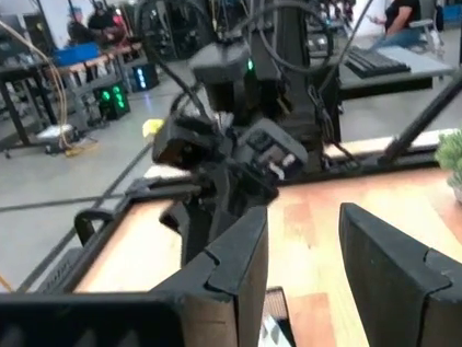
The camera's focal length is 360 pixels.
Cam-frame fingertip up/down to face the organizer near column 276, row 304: Down.
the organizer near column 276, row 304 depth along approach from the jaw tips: 8 in.
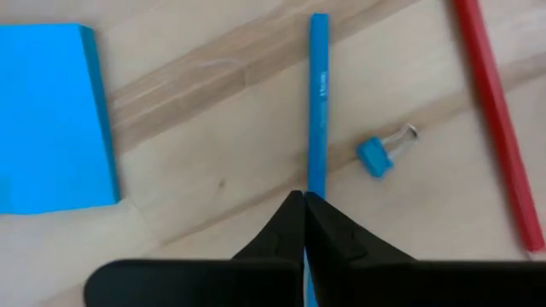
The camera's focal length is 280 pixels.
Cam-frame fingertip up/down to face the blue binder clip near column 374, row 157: Up.
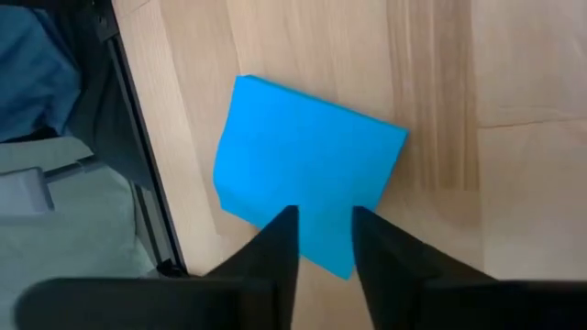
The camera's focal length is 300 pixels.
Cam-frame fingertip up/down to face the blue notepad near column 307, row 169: Up.
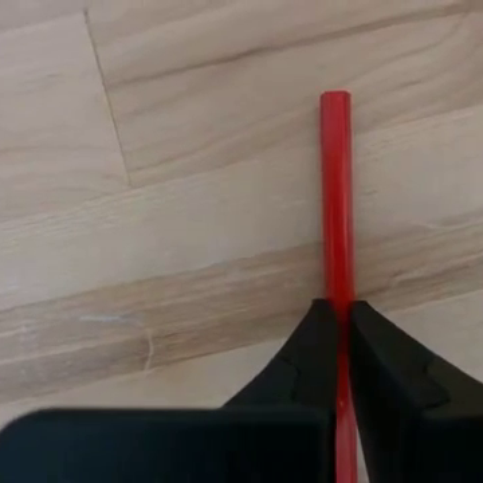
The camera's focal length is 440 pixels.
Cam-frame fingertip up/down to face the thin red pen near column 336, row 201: Up.
